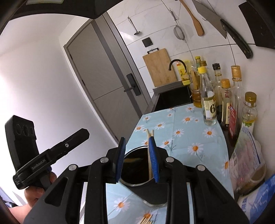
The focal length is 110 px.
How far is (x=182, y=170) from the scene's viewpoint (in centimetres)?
6.5

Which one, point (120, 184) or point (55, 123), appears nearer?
point (120, 184)

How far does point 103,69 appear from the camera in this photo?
4.031 feet

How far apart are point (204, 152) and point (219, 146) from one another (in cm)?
6.3

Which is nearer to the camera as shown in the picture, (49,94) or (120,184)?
(120,184)

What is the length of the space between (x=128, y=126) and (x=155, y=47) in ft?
3.76

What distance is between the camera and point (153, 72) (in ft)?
3.39

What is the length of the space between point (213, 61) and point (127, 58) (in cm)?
91.5

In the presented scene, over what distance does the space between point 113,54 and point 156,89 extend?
2.142ft

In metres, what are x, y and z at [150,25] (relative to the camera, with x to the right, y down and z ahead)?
(0.140, -0.880, 0.775)

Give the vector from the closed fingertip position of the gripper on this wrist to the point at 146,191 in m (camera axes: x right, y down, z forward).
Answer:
(0.018, 0.106, 0.028)

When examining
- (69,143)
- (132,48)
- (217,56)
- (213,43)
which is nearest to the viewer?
(69,143)

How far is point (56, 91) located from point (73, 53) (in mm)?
621

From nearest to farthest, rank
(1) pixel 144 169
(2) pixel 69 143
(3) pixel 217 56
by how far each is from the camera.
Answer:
(2) pixel 69 143
(1) pixel 144 169
(3) pixel 217 56

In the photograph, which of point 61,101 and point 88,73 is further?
point 88,73

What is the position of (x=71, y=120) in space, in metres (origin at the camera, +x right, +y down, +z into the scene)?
(-0.909, 0.083, 1.265)

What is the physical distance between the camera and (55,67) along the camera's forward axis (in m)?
1.09

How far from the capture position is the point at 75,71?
4.391 ft

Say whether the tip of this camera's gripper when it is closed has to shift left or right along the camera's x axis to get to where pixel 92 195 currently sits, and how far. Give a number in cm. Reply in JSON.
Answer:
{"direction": "left", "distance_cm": 2.6}

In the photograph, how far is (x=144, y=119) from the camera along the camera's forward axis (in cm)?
71.1

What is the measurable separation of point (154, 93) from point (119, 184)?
98.3 centimetres

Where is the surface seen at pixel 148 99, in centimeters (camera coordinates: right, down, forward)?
(14.5, -17.8, 125.3)

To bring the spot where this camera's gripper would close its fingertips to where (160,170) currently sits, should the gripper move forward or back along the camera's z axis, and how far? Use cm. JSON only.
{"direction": "back", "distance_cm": 6.1}

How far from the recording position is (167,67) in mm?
954

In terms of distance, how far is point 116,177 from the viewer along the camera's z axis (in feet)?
0.22

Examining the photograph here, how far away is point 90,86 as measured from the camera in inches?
55.97

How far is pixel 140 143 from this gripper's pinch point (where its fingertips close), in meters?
0.40
